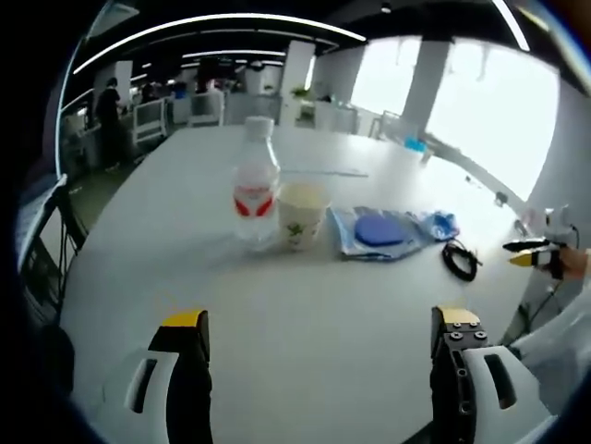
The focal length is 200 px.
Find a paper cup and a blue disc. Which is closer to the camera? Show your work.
Paper cup: at (301, 215), depth ≈ 24.0 cm
Blue disc: at (380, 231), depth ≈ 34.8 cm
Comparison: 24.0 < 34.8
Answer: paper cup
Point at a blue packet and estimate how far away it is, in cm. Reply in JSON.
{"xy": [441, 223], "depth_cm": 42.6}
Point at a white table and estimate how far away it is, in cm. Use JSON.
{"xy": [305, 305], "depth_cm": 22.2}
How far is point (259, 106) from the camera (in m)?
1.266
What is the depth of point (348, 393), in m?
0.145
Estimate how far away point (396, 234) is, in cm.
35.1
